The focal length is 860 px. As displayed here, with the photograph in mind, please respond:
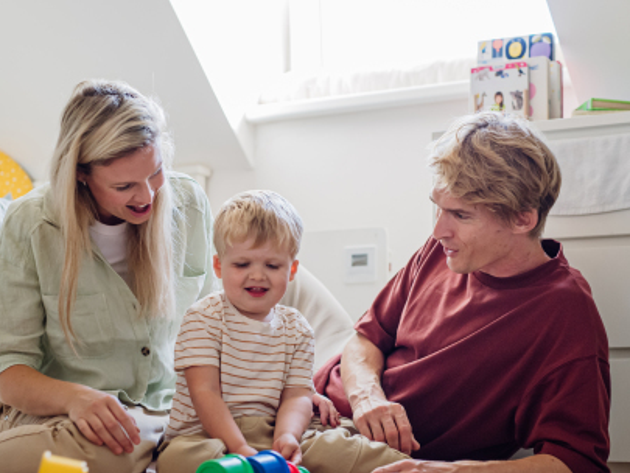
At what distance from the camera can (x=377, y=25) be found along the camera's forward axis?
3061 mm

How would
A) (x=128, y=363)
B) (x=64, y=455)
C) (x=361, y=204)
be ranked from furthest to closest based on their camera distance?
1. (x=361, y=204)
2. (x=128, y=363)
3. (x=64, y=455)

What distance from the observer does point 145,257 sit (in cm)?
151

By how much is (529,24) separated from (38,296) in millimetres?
1985

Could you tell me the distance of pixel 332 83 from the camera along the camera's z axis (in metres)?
2.92

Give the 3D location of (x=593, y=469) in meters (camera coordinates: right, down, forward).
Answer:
(0.39, 0.33, 1.23)

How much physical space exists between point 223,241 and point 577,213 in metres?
0.74

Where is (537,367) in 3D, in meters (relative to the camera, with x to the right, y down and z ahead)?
(0.34, 0.20, 1.32)

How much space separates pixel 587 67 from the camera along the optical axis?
2.30 metres

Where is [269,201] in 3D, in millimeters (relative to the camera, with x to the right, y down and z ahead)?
(-75, -58, 1428)

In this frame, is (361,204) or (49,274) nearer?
(49,274)

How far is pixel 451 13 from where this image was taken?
9.64 feet

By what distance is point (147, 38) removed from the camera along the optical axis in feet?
8.97

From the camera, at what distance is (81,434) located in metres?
1.28

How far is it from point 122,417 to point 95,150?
1.46 ft

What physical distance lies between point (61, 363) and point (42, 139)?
1.89 m

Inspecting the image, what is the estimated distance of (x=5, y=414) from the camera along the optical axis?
1482 millimetres

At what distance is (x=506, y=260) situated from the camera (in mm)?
1410

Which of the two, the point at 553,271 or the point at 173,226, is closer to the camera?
the point at 553,271

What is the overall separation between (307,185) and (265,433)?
64.2 inches

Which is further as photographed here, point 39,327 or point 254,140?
point 254,140

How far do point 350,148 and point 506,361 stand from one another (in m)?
1.58

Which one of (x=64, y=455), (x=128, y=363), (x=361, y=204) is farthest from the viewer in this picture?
(x=361, y=204)
